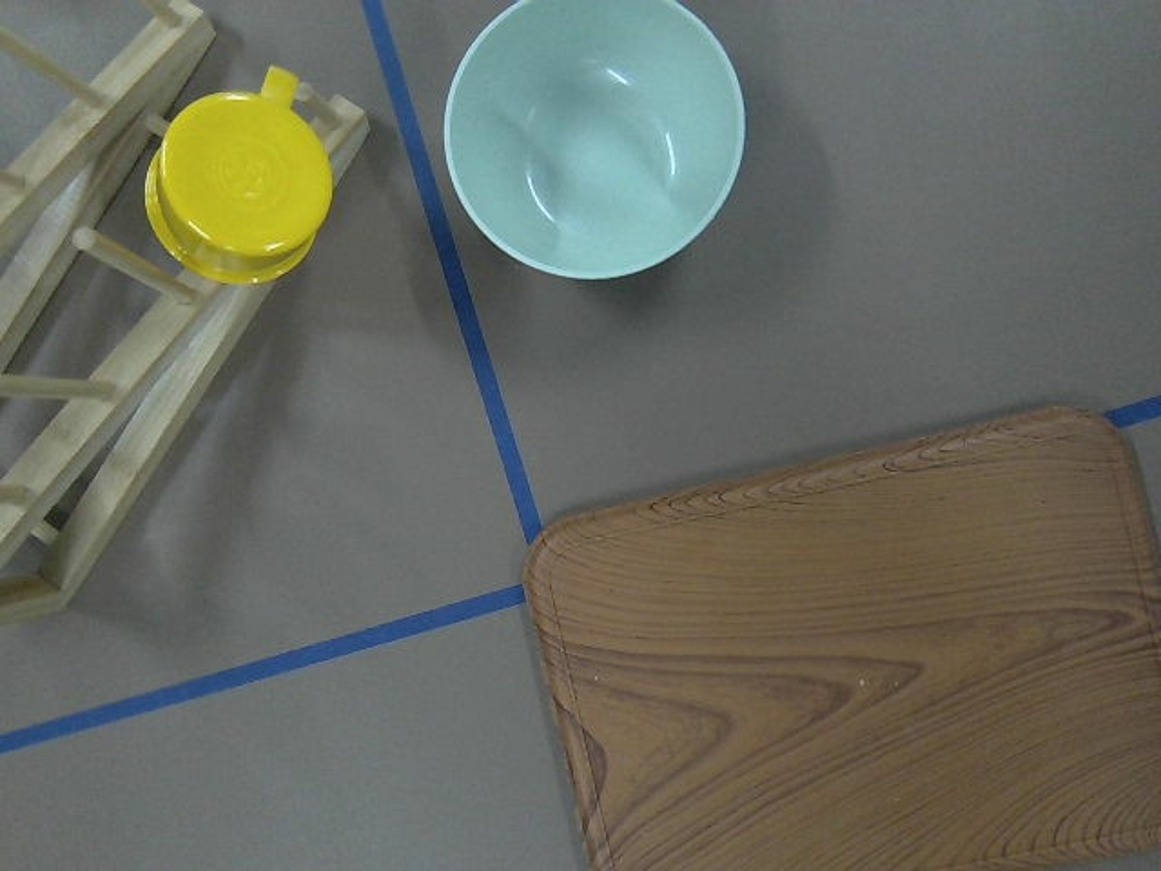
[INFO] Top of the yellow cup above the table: 12.3 centimetres
